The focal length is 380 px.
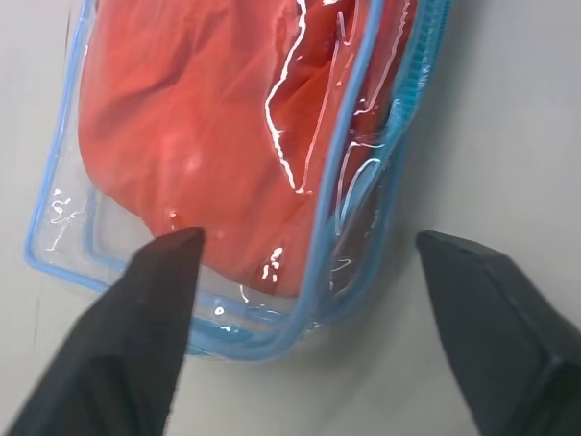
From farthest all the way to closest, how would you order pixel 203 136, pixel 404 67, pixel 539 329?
1. pixel 203 136
2. pixel 404 67
3. pixel 539 329

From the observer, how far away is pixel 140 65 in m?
0.142

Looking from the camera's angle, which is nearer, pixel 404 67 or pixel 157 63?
pixel 404 67

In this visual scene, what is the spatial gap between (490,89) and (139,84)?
4.73 inches

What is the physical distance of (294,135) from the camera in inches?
4.03

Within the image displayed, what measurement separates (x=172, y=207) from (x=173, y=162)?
1.6cm

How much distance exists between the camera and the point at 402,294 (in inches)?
4.20

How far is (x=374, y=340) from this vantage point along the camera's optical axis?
108mm

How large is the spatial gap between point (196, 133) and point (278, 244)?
5.4 cm

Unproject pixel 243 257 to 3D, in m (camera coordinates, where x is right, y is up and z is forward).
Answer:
(-0.014, -0.012, 0.110)

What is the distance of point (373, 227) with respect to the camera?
10.9 cm

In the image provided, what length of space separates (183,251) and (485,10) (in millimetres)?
109

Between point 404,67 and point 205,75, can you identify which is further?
point 205,75

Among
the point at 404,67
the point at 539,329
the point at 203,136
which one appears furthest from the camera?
the point at 203,136

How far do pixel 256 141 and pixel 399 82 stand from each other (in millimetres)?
43

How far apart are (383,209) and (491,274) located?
0.041 m

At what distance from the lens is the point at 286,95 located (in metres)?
0.106

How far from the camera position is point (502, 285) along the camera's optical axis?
0.069 metres

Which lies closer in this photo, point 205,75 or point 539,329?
point 539,329

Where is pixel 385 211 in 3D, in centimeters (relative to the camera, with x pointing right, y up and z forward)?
(2.7, 0.2, 10.8)

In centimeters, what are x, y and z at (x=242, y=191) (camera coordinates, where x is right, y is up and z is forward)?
(-1.4, 0.8, 11.4)

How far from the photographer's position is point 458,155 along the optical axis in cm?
10.8

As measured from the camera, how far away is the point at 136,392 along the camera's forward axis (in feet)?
0.217
